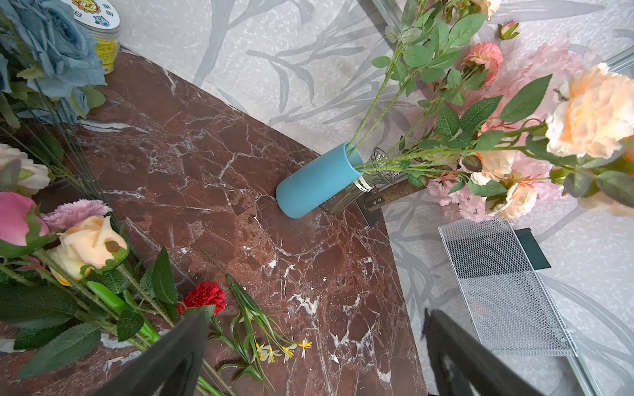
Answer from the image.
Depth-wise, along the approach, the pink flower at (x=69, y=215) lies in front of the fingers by 14.8cm.
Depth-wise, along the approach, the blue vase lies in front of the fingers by 37.3cm.
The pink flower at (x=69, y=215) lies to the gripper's left.
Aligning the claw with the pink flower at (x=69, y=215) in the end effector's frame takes 27.3cm to the left and 4.0cm down.
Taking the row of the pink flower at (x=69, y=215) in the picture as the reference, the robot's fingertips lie below it.
